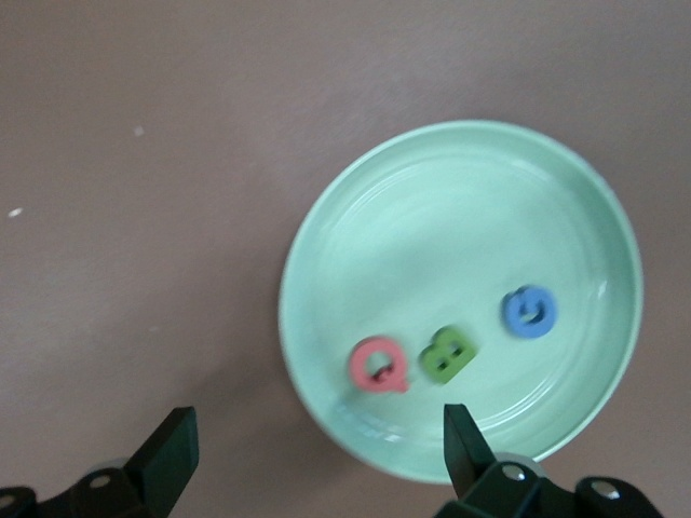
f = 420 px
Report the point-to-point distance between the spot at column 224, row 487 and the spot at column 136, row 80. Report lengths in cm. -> 24.1 cm.
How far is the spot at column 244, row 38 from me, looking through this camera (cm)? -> 22.5 cm.
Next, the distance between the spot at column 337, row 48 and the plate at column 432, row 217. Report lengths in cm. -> 10.8 cm.
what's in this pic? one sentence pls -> A robot gripper is over a light green plate holding a pink, a green and a blue letter-shaped piece, on a brownish surface.
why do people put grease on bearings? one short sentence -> Grease cuts friction and wear between the moving parts.
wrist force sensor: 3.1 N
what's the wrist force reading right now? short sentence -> The wrist force sensor reads 3.1 N.
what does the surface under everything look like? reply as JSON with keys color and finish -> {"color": "brownish", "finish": "smooth, slightly shiny"}
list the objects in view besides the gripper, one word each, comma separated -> plate, letters
